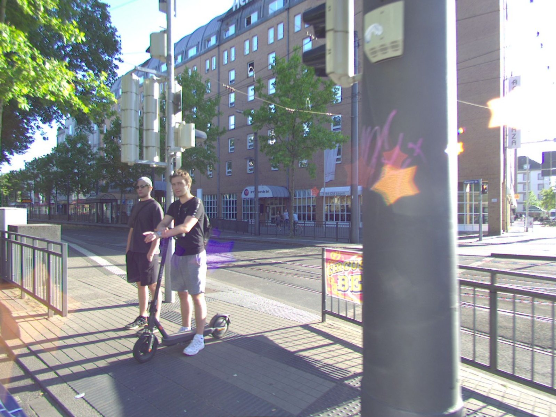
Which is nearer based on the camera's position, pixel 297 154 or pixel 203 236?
pixel 203 236

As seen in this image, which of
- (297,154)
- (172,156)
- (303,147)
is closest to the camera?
(172,156)

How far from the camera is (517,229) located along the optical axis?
109 feet

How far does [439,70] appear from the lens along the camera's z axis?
1.70 m

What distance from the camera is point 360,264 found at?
10.2 m

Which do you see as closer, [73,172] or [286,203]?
[286,203]

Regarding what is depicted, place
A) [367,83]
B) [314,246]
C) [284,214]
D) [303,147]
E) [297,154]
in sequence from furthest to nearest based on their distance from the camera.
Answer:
[284,214] → [297,154] → [303,147] → [314,246] → [367,83]

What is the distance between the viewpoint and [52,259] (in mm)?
6281

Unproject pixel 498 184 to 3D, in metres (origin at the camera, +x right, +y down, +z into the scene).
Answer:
(15.06, -1.59, 24.43)

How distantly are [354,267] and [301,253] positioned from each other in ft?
11.2

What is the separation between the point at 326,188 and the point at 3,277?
29.3 meters

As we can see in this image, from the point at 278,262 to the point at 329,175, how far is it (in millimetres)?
17443

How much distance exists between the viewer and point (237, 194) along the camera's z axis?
137ft

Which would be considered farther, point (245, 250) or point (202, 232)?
point (245, 250)

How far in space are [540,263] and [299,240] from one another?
9.29 m

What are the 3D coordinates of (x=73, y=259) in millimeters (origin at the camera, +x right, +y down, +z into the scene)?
(-5919, 1438, 9777)

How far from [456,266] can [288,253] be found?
18.0 ft

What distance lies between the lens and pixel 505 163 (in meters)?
28.7

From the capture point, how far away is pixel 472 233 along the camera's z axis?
25.1 metres

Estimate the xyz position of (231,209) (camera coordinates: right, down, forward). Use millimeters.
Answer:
(-5811, 135, 42763)

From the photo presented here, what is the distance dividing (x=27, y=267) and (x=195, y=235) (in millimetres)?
4163

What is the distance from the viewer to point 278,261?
1077cm

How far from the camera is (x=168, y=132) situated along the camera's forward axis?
5.48 metres
